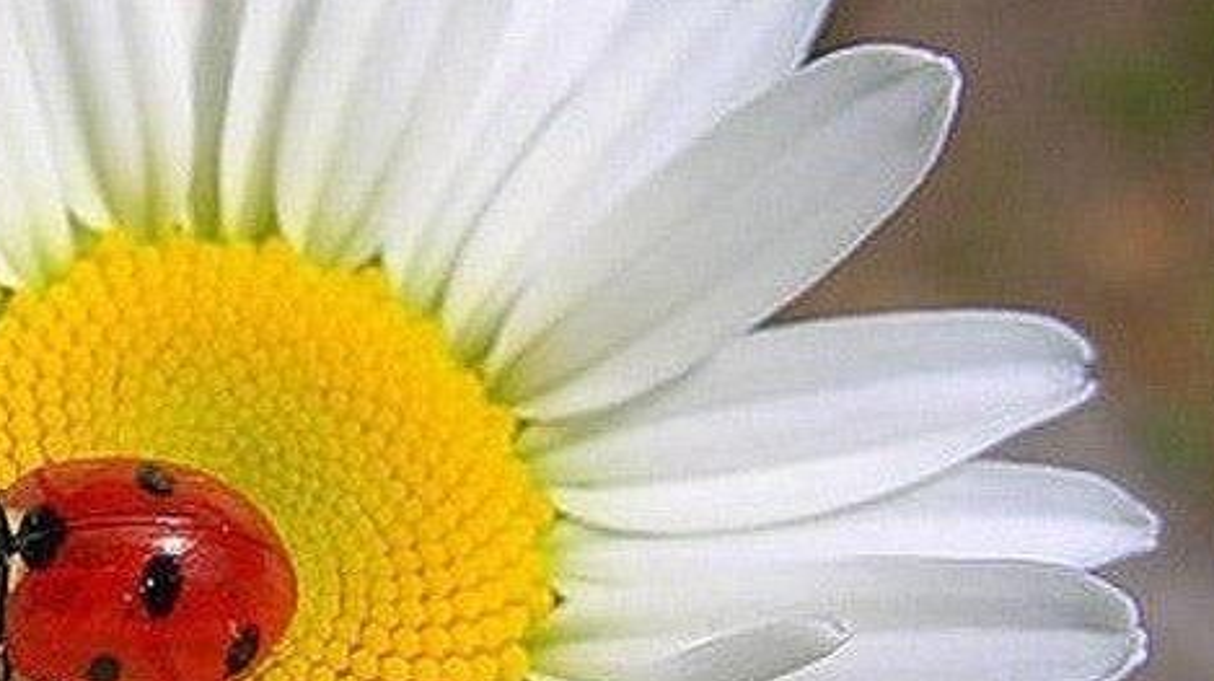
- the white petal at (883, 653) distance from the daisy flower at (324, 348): 2 cm
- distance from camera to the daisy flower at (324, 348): 12 cm
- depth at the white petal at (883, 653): 10 cm
